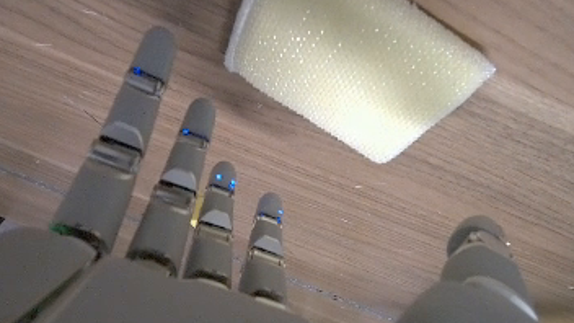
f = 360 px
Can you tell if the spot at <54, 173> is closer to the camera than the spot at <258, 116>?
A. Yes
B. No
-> B
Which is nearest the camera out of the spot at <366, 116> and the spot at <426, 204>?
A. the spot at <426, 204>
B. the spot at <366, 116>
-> B
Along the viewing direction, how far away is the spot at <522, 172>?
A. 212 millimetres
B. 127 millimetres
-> A
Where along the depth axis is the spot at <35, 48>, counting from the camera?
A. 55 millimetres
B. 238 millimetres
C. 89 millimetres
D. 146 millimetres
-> B
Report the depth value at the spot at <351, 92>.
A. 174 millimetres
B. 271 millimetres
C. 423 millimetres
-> A
